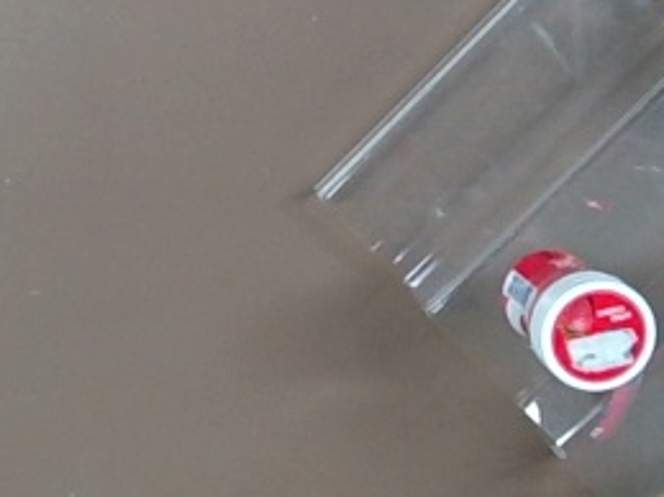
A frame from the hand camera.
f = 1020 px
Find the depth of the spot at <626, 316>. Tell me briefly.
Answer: Roughly 0.434 m.
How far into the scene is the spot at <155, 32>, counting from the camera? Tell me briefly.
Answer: That's 0.594 m.
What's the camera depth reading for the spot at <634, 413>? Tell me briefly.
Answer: The camera is 0.614 m from the spot at <634, 413>.
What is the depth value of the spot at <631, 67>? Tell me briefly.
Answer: Around 0.609 m.
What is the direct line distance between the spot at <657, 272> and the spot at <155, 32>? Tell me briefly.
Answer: Best guess: 0.332 m.
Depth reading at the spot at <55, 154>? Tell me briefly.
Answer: About 0.605 m.
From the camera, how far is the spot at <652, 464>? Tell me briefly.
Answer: It's 0.626 m away.
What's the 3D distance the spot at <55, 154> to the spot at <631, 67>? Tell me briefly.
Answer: approx 0.346 m
